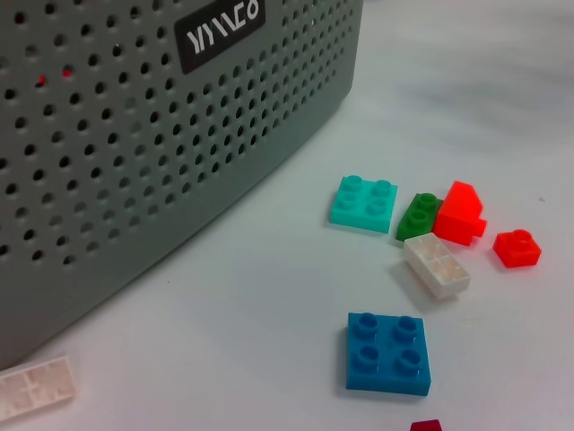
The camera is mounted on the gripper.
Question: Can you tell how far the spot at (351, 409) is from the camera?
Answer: 8.3 inches.

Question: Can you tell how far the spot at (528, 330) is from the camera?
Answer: 9.5 inches.

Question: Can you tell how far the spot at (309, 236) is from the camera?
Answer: 11.3 inches.

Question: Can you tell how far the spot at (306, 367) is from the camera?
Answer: 8.9 inches.

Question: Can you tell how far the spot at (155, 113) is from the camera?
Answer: 8.6 inches.

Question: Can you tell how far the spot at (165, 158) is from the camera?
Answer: 9.1 inches.

